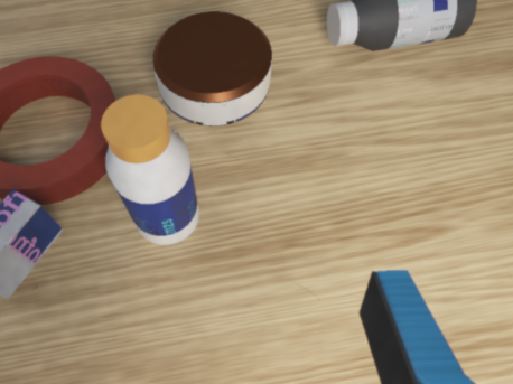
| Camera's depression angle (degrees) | 63 deg |
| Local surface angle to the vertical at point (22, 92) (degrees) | 0 deg |
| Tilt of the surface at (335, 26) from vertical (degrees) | 1 deg |
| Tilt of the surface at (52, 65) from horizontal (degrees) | 0 deg |
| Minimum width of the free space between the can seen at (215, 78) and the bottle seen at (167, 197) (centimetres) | 5.0 centimetres |
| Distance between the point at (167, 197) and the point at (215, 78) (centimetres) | 10.9 centimetres |
